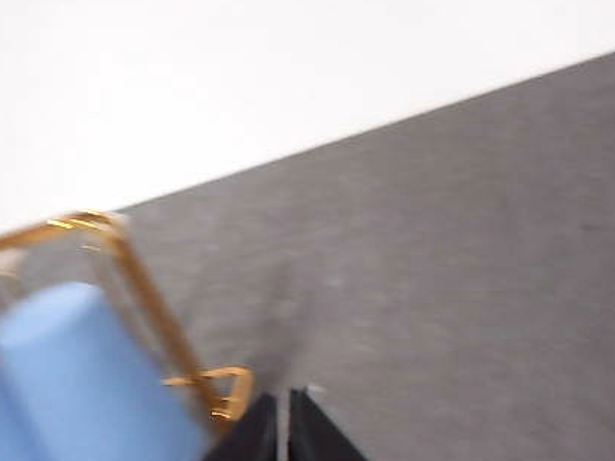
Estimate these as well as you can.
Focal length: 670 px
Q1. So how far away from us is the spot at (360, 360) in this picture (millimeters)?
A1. ~443 millimetres

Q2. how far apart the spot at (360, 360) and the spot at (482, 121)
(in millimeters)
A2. ~328 millimetres

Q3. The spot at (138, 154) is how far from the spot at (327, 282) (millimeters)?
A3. ~373 millimetres

